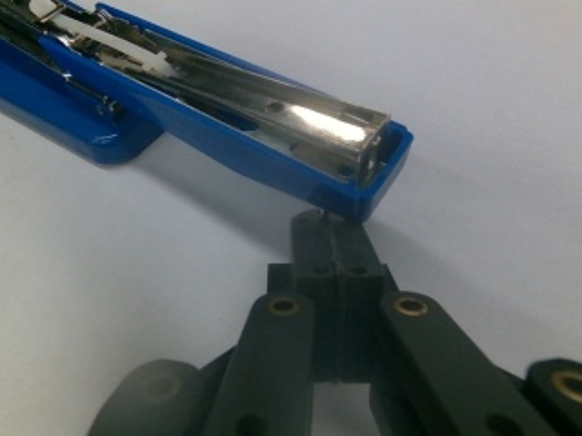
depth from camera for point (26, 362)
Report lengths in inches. around 4.0 inches
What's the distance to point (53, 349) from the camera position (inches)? around 4.0 inches
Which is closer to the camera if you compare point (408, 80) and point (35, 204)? point (35, 204)
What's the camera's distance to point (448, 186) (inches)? around 5.0 inches
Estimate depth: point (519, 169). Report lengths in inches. around 5.2 inches
